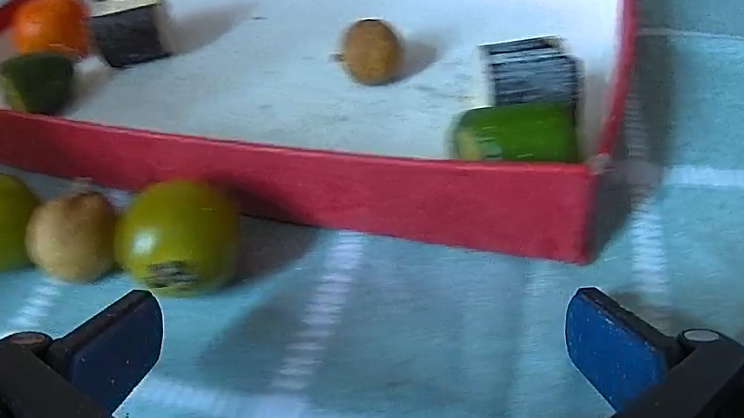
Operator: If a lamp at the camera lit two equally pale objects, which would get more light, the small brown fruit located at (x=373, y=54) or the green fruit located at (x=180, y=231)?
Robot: the green fruit
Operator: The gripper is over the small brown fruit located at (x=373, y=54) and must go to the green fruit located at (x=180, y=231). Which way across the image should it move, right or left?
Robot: left
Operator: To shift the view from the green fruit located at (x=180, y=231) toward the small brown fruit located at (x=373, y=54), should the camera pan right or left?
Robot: right
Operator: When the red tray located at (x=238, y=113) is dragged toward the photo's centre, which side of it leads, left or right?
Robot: right
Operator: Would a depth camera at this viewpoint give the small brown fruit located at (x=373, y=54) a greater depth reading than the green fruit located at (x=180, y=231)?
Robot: yes
